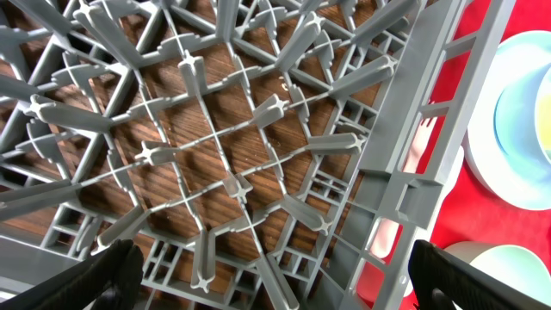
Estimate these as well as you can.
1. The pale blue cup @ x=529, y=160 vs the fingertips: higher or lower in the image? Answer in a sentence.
The pale blue cup @ x=529, y=160 is higher in the image.
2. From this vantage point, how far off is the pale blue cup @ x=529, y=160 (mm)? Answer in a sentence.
From where the picture was taken, the pale blue cup is about 270 millimetres away.
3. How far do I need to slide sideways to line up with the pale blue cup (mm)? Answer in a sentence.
To line the gripper up with the pale blue cup, it needs to move 248 millimetres right.
